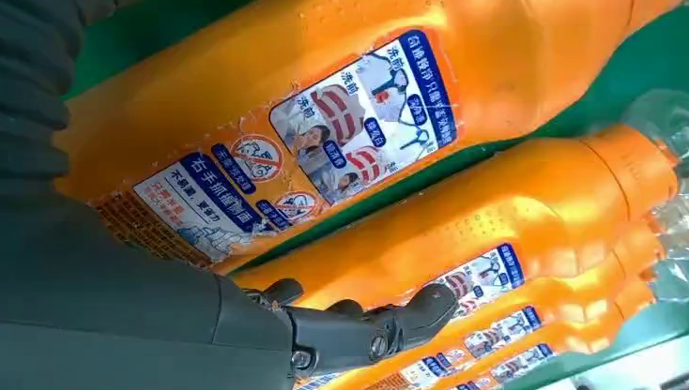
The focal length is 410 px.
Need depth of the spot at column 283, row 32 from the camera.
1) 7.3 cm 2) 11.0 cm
2
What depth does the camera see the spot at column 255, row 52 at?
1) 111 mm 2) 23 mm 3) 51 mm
1
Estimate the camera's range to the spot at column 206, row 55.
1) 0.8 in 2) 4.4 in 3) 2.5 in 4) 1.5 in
2
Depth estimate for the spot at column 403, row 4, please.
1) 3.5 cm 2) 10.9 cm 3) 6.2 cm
2
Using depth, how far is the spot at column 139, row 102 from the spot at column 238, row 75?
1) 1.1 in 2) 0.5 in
1
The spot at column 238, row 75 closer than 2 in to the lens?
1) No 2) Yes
1
